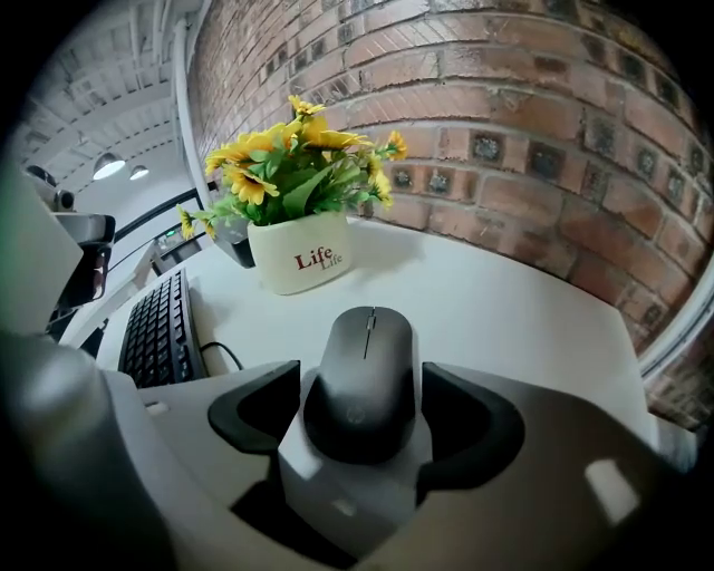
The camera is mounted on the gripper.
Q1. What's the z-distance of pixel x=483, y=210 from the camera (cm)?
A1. 20.1 cm.

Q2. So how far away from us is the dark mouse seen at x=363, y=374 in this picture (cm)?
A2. 10.0 cm.

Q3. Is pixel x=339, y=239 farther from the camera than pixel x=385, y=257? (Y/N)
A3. N.

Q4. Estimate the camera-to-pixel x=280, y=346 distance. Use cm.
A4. 13.3 cm.

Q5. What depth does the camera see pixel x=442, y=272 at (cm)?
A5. 19.3 cm.

